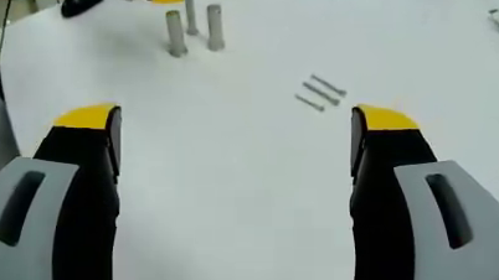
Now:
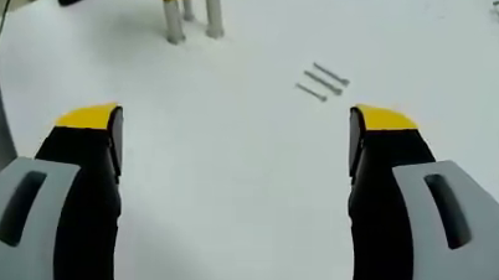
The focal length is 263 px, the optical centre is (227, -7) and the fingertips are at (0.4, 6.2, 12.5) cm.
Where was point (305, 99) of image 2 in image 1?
[303, 109]
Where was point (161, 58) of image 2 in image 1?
[163, 70]
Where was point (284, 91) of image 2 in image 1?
[284, 101]
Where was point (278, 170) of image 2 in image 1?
[278, 176]
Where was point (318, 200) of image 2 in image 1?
[317, 204]
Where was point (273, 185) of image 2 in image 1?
[274, 190]
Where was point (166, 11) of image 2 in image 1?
[169, 25]
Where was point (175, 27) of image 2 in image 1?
[177, 41]
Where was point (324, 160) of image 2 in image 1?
[323, 167]
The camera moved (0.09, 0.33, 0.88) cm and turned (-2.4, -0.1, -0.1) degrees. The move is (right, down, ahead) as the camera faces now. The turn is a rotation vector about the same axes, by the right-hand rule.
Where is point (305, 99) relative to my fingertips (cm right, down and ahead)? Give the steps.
Match in image 1: (303, 109)
Lens distortion: too large to triangulate
Depth ≈ 25.2 cm
Right of the camera ≈ 8.1 cm
Down from the camera ≈ 11.2 cm
Offset = (right, down, depth) - fingertips = (8.1, 11.2, 25.2) - (0.4, 6.2, 12.5) = (7.7, 5.0, 12.7) cm
If I closed now, would that point be between the fingertips? no
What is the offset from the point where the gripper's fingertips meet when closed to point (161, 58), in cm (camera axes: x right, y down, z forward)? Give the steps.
Match in image 1: (163, 70)
Lens distortion: small
Corrected for the turn = (163, 70) rotated by (2.4, 0.1, 0.1) degrees = (164, 58)
Shift in x = 164 - 161 = 3 px, too small to triangulate
Depth ≈ 32.4 cm
Right of the camera ≈ -8.5 cm
Down from the camera ≈ 8.5 cm
Offset = (right, down, depth) - fingertips = (-8.5, 8.5, 32.4) - (0.4, 6.2, 12.5) = (-8.9, 2.3, 19.9) cm
If I closed now, would that point be between the fingertips? no
